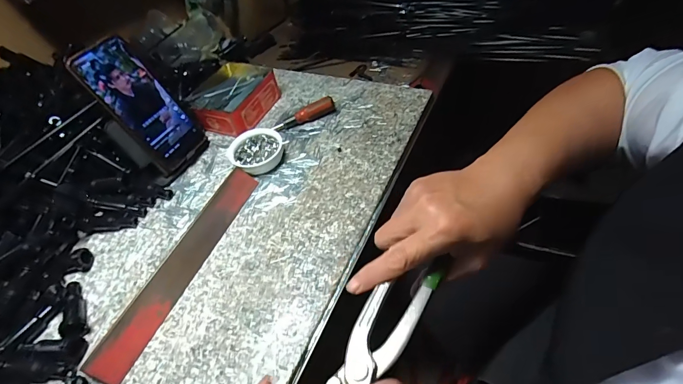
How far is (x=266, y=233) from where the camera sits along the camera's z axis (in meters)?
0.430

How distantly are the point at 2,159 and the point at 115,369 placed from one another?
12.29 inches

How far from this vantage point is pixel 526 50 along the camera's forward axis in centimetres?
54.7

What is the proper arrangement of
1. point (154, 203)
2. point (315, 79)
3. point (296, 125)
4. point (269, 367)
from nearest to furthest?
1. point (269, 367)
2. point (154, 203)
3. point (296, 125)
4. point (315, 79)

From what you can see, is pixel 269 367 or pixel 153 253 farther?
pixel 153 253

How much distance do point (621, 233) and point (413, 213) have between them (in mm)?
134

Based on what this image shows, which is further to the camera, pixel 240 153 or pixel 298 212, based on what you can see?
pixel 240 153

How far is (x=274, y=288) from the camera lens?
380 millimetres

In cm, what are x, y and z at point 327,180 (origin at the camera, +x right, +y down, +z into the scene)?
(-1.8, -1.5, 47.1)

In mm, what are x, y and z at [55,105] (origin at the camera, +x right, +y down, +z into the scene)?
(-412, -124, 526)

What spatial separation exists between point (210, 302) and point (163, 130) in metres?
0.250

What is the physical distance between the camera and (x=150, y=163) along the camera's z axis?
0.489 meters

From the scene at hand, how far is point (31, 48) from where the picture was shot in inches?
23.15

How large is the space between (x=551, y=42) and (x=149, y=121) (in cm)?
58.6

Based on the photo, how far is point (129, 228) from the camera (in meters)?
0.466

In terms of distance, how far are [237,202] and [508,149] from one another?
31.7cm

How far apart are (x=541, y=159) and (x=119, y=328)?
403 millimetres

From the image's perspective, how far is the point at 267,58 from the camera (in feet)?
2.534

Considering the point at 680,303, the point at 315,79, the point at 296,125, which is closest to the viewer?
the point at 680,303

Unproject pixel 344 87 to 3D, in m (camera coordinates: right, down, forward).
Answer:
(0.004, -0.172, 0.602)

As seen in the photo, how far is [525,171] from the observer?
0.905 feet

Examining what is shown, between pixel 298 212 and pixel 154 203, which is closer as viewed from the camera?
pixel 298 212

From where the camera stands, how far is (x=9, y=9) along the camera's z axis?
1.833ft
